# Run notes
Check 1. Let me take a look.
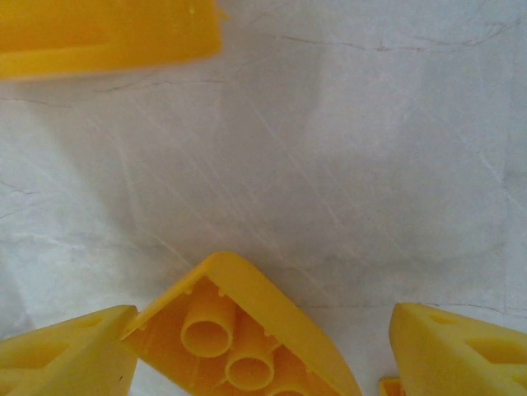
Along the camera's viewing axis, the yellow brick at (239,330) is 83 millimeters out.
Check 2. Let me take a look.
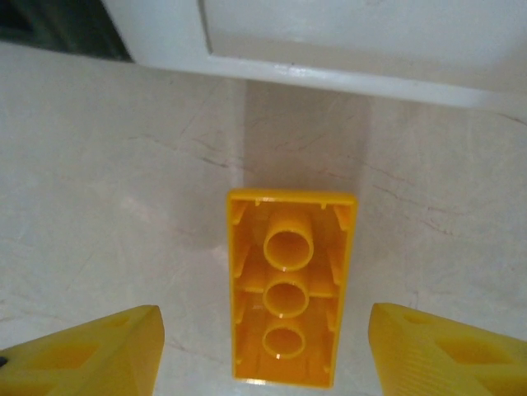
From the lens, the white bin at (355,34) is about 50 millimeters away.
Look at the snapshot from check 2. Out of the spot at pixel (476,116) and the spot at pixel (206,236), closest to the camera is the spot at pixel (476,116).
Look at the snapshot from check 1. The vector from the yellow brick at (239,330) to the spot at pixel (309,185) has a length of 42 millimeters.
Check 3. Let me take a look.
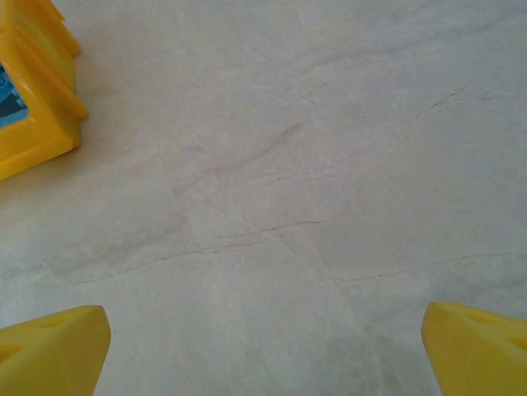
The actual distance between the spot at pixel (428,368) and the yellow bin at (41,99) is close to 259 millimeters.
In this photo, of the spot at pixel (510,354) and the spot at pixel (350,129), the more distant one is the spot at pixel (350,129).
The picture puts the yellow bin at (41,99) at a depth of 202 millimeters.
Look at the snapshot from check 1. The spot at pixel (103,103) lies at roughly 80 millimeters from the camera.
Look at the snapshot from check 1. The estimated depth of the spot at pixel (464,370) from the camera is 61 millimeters.
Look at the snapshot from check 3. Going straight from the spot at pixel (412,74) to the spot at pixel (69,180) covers 251 millimeters.
